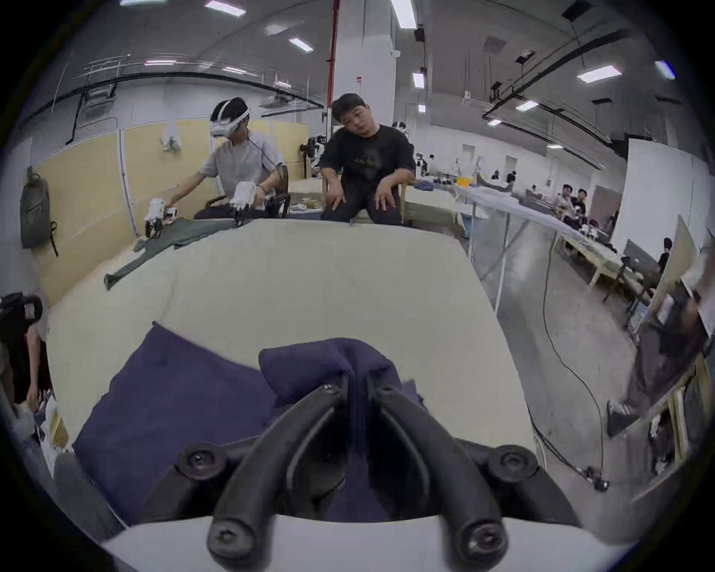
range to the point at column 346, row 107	865 mm
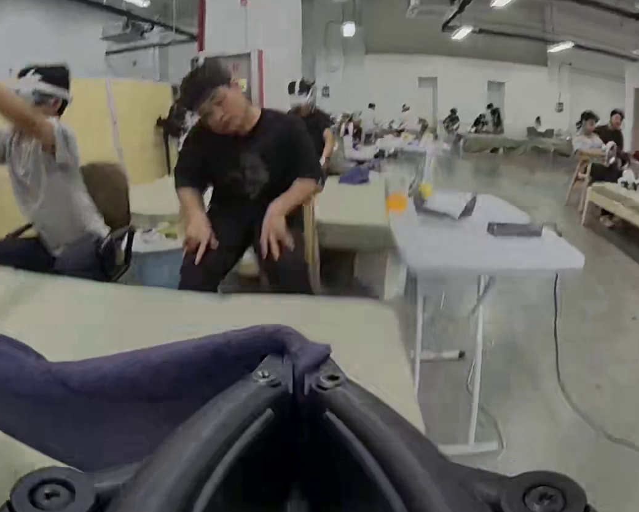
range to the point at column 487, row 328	1624 mm
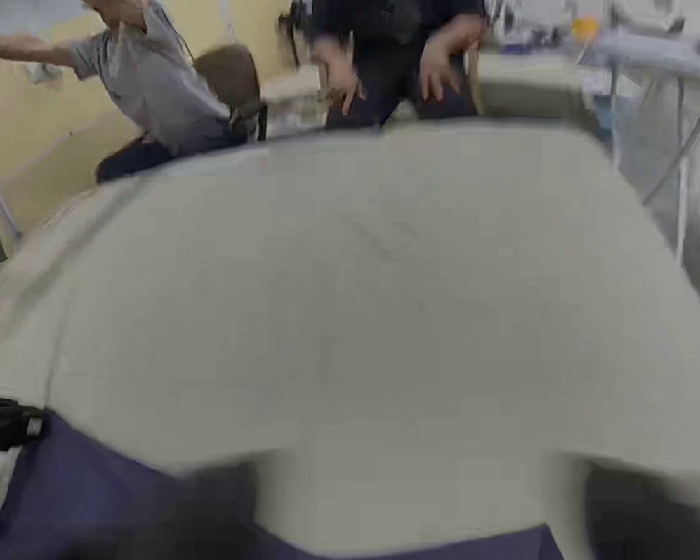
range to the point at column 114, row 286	554 mm
